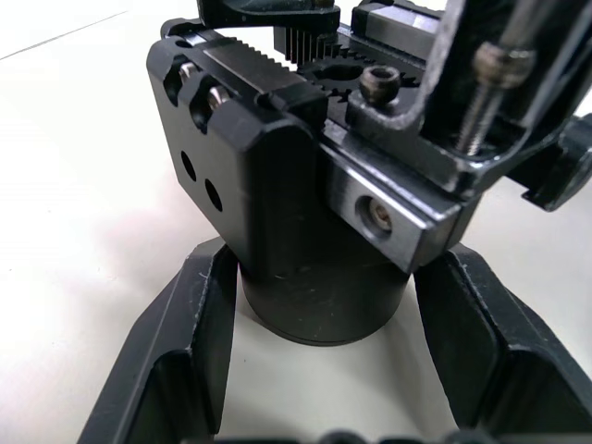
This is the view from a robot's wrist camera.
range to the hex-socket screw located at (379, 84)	2.2 inches
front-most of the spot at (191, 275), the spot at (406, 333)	the spot at (191, 275)
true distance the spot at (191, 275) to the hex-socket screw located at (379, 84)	1.9 inches
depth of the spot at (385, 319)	3.5 inches
